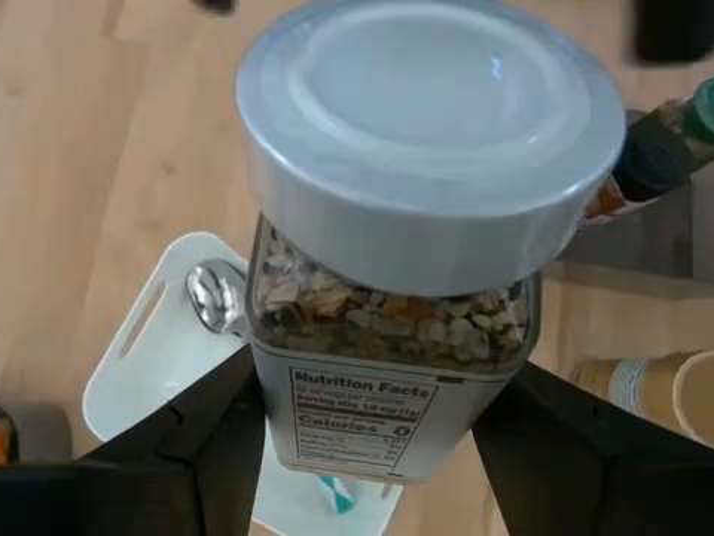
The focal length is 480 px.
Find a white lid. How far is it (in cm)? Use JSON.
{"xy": [426, 104], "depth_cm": 5.2}
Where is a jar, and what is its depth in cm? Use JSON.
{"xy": [387, 365], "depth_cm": 6.5}
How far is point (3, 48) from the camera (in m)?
0.412
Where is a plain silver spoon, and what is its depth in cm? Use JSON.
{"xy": [214, 277], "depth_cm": 33.7}
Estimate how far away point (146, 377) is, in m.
0.359
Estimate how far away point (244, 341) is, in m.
0.369
